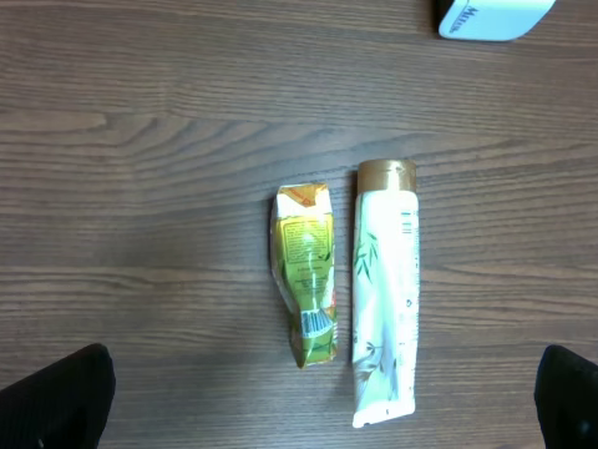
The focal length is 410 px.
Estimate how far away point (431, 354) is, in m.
0.360
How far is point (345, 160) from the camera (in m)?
0.356
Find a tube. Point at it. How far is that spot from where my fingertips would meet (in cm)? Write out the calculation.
Where the fingertips would meet: at (316, 369), depth ≈ 9.5 cm
Tube: at (386, 203), depth ≈ 30.9 cm
Ahead = object depth − fingertip depth = 30.9 − 9.5 = 21.4 cm
Right of the fingertips ≈ 5.1 cm
Down from the fingertips ≈ -5.1 cm
Distance = √(ahead² + right² + down²) = √(21.4² + 5.1² + (-5.1)²) = 22.6 cm
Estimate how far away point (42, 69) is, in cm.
31.8
